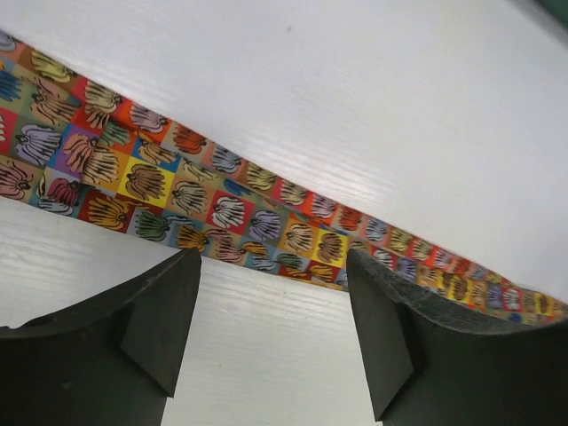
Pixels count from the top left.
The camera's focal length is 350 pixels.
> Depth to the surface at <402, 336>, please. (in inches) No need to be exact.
approx. 3 in
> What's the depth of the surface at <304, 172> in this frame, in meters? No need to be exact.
approx. 0.22 m
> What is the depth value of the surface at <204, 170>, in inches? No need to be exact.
approx. 7 in
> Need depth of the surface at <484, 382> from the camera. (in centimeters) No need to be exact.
approx. 5 cm
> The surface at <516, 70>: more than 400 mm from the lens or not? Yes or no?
no
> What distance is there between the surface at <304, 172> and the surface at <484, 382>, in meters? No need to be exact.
approx. 0.17 m
